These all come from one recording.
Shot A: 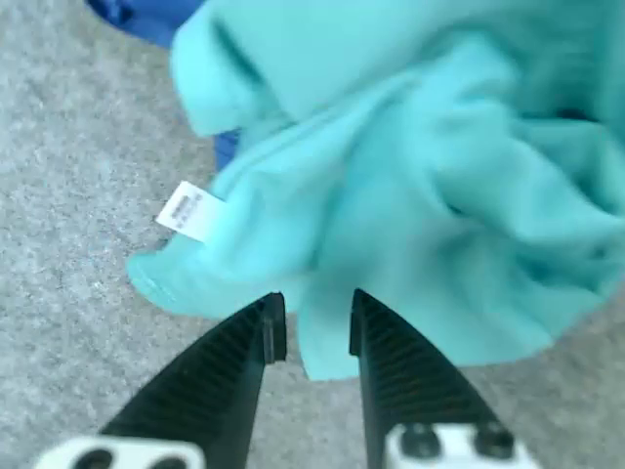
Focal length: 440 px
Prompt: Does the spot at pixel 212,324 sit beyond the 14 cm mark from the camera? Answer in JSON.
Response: {"answer": true}

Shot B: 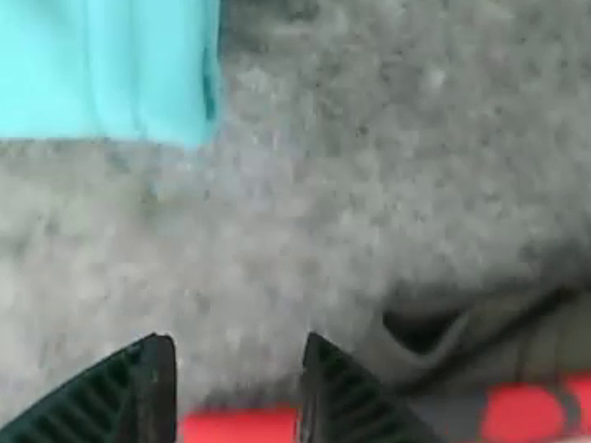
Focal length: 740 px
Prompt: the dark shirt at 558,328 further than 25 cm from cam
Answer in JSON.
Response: {"answer": false}

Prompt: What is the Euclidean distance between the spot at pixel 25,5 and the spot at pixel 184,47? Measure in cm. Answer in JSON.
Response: {"answer_cm": 2.4}

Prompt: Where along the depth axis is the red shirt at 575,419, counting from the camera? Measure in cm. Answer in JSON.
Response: {"answer_cm": 14.8}

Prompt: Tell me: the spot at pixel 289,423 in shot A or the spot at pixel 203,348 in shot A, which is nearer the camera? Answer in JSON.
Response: {"answer": "spot at pixel 203,348 in shot A"}

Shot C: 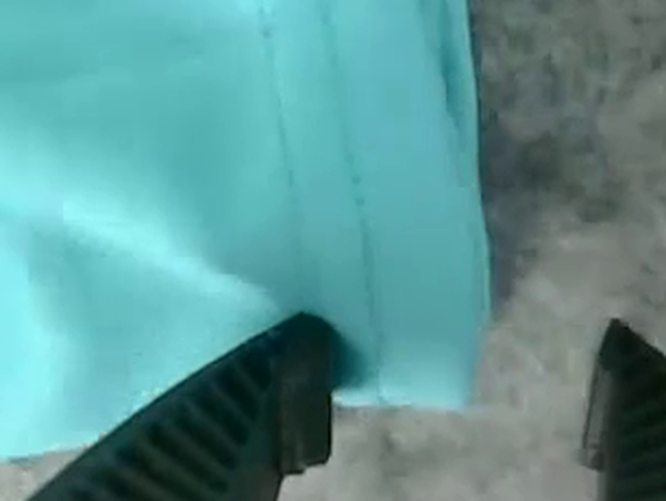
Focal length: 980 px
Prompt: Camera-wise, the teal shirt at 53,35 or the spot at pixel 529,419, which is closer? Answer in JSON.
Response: {"answer": "teal shirt at 53,35"}

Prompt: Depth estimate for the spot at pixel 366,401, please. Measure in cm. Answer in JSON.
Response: {"answer_cm": 13.4}

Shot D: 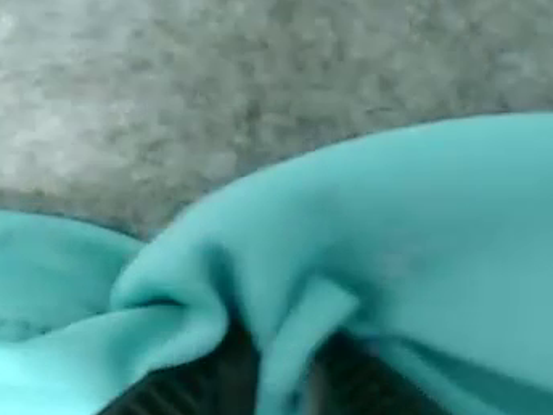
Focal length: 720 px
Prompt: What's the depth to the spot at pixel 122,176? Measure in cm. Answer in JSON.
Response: {"answer_cm": 12.7}

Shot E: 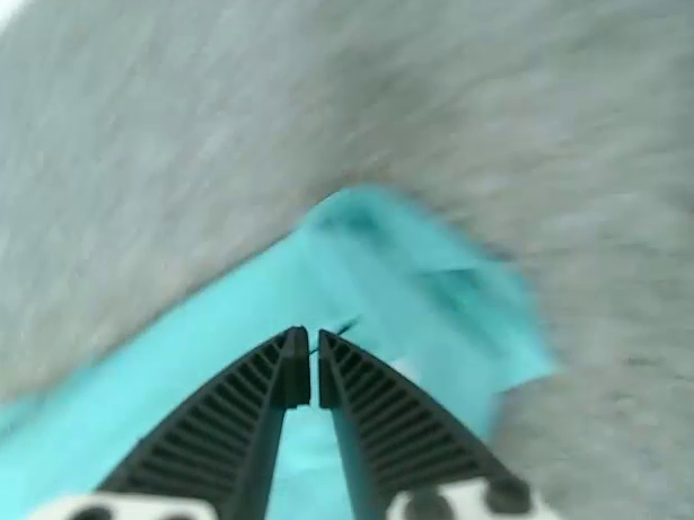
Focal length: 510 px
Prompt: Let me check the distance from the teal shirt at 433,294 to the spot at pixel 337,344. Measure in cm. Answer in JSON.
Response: {"answer_cm": 16.2}

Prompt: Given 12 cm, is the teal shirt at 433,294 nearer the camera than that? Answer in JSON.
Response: {"answer": false}

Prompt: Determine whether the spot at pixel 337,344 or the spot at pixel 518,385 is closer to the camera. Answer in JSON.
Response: {"answer": "spot at pixel 337,344"}

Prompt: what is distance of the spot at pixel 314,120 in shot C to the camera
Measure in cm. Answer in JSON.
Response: {"answer_cm": 11.7}

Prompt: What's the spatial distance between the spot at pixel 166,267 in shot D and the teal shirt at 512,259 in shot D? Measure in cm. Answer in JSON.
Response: {"answer_cm": 5.7}

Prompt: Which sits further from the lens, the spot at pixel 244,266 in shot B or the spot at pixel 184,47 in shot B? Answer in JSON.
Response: {"answer": "spot at pixel 244,266 in shot B"}

